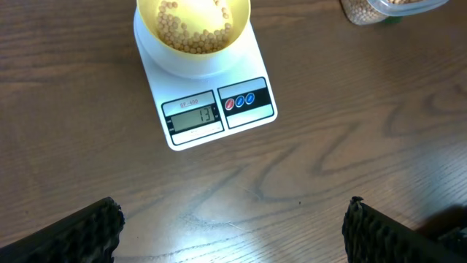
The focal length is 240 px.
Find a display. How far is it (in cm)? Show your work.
Pixel: (193, 117)
Edge pixels: (173, 124), (212, 113)
Span in the image = sqrt((212 - 173)**2 + (124 - 113)**2) = 41 px
Actual span ~ 5.1 cm
Depth = focal length * actual span / span in the image = 240 * 5.1 / 41 = 29.9 cm
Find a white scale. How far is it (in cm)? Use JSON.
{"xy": [214, 106], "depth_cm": 30.8}
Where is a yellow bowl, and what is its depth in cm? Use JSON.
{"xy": [198, 13], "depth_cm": 29.1}
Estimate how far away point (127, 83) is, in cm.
30.8
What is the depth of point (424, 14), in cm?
41.7
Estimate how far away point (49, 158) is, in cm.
28.2
